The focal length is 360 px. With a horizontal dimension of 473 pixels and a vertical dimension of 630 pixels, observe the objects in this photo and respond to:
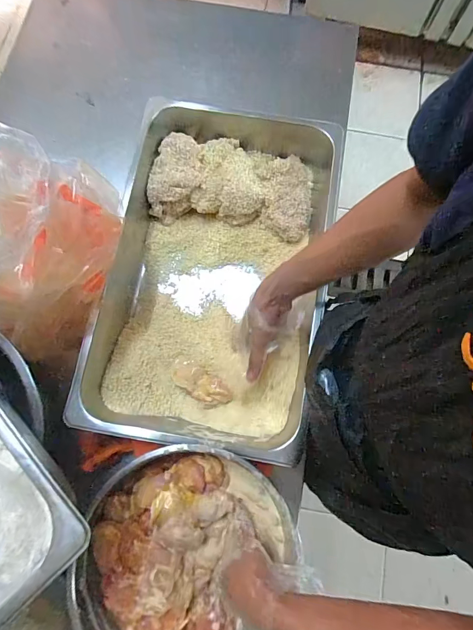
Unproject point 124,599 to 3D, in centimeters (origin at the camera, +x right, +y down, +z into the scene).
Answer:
(-13.1, 33.3, 42.4)

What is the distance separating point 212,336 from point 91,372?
7.54 inches

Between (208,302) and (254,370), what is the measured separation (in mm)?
170

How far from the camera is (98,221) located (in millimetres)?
482

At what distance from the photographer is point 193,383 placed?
0.573 meters

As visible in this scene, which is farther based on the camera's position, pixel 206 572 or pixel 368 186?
pixel 368 186

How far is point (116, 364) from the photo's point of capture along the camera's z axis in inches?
22.18

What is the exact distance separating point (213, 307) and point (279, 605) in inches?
15.91

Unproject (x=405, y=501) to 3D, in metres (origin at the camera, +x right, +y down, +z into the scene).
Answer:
(0.158, 0.174, 0.334)

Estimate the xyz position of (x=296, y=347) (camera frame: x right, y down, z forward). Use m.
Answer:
(0.091, 0.049, 0.544)

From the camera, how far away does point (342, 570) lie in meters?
0.508

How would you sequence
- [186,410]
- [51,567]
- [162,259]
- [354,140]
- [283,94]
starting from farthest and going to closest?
[354,140] → [283,94] → [162,259] → [186,410] → [51,567]

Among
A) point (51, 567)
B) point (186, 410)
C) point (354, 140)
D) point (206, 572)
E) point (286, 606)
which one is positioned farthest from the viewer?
point (354, 140)

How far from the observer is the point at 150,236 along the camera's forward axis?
626 millimetres

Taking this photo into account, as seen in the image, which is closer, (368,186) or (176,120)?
(176,120)

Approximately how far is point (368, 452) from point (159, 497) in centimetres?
25.6

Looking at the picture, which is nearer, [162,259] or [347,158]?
[162,259]

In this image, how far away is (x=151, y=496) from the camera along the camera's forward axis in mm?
456

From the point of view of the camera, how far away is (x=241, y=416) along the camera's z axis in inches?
21.57

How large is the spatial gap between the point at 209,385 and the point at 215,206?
0.975 ft

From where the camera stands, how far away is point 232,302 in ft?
2.018

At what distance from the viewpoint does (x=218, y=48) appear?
76.3 cm

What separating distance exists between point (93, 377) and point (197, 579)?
0.307m
